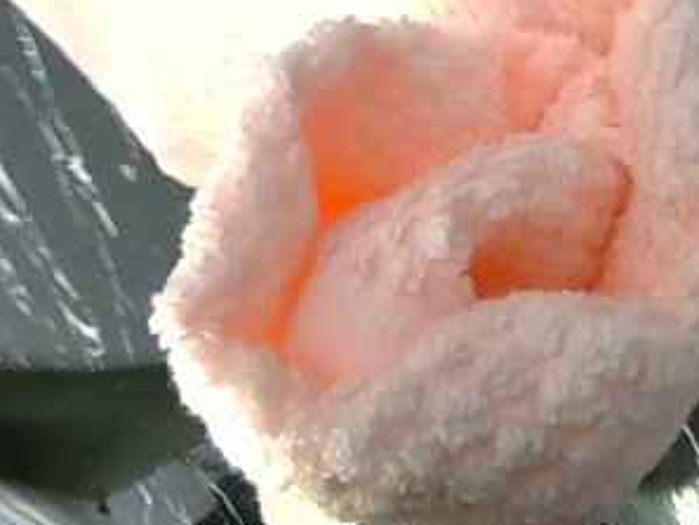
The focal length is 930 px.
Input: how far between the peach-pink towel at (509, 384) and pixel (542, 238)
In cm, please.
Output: ~2.5 centimeters
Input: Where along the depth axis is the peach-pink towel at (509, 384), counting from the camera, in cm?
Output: ~8.7 centimeters
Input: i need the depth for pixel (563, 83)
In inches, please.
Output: ~4.7 inches
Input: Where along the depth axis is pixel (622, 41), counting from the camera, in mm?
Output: ~113 millimeters
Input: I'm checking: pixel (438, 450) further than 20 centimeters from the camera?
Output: No
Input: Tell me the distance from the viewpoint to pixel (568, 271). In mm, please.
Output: ~109 millimeters
